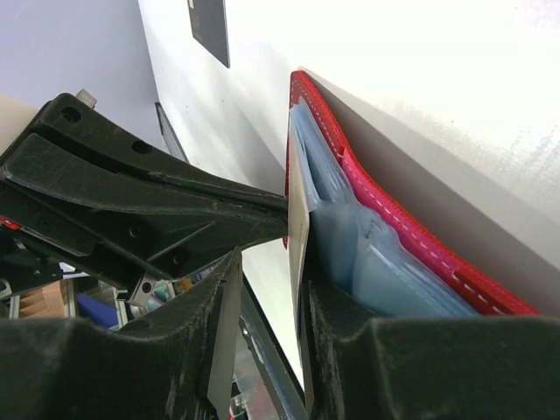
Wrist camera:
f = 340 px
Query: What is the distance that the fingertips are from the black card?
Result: 16.9 cm
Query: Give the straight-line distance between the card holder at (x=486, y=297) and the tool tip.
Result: 9.3 cm
